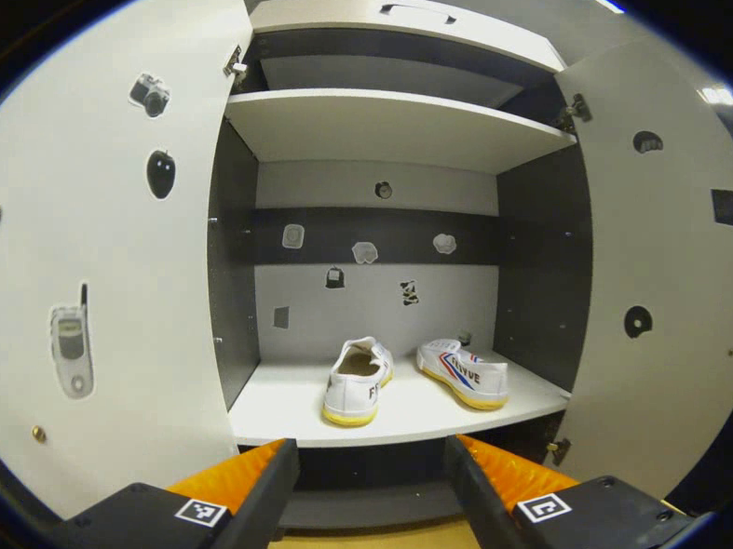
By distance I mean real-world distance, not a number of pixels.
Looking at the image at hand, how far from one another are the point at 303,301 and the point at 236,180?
0.276 metres

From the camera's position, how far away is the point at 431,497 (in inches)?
12.95

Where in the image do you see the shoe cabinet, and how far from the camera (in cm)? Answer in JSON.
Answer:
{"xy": [385, 127], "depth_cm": 40.8}

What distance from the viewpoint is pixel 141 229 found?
0.151 meters

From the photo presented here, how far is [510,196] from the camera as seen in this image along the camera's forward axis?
525 mm

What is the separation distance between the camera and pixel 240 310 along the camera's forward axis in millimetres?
430

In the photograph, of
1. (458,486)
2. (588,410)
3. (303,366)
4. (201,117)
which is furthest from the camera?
(303,366)

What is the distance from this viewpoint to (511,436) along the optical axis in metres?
0.434

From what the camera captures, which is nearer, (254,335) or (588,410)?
(588,410)

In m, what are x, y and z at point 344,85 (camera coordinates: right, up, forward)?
(-0.045, 0.451, 0.499)

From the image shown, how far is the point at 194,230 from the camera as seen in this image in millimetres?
235

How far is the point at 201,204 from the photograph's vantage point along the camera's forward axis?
0.245m

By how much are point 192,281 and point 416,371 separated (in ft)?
1.267

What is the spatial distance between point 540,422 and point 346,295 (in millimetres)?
436

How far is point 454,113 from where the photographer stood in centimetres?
34.4

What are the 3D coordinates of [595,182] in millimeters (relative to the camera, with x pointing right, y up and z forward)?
(304, 149, 292)

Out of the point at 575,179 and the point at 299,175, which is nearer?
the point at 575,179

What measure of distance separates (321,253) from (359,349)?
8.87 inches
